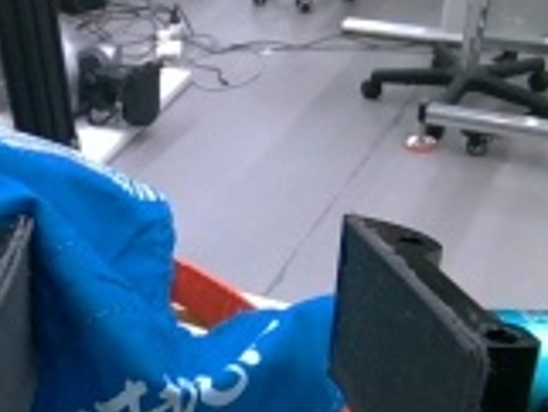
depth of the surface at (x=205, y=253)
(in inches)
62.0 in

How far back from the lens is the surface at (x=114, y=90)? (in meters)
2.026 m

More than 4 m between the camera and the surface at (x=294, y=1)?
no

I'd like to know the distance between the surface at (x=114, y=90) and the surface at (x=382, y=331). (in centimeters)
201.0 cm

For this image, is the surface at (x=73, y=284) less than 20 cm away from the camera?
yes

